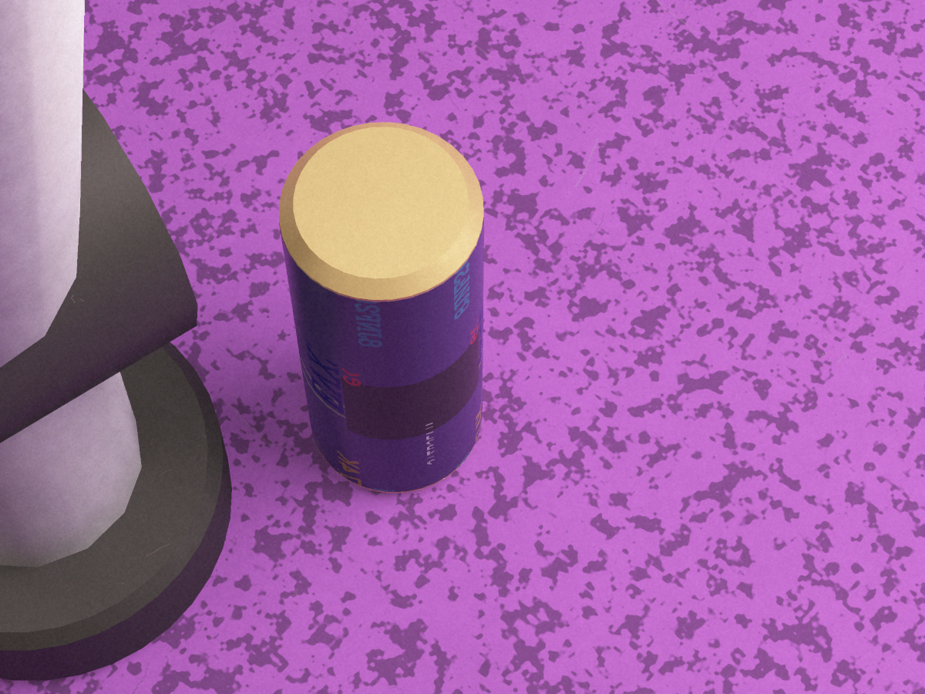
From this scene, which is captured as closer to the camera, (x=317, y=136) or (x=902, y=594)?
(x=902, y=594)

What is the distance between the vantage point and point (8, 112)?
342 mm

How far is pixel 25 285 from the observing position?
458mm

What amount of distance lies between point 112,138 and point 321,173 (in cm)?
7.6

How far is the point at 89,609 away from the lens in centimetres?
63.0

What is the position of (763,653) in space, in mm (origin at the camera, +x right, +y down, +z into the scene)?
(89, 90, 660)

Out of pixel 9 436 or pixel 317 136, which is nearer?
pixel 9 436

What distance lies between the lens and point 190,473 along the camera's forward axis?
648mm

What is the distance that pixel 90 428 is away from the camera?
589mm

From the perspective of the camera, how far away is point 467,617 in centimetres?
66.5

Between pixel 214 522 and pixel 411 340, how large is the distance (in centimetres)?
10.1

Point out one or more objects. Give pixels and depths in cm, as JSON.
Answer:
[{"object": "can", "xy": [388, 301], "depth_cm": 56.7}]

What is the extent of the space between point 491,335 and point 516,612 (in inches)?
3.64

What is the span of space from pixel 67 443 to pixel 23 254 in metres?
0.16

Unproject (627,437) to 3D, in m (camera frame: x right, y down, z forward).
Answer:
(0.051, 0.028, 0.691)

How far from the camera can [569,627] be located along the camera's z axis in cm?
66.3

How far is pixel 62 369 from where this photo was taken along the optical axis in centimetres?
52.9

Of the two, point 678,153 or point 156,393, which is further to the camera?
point 678,153
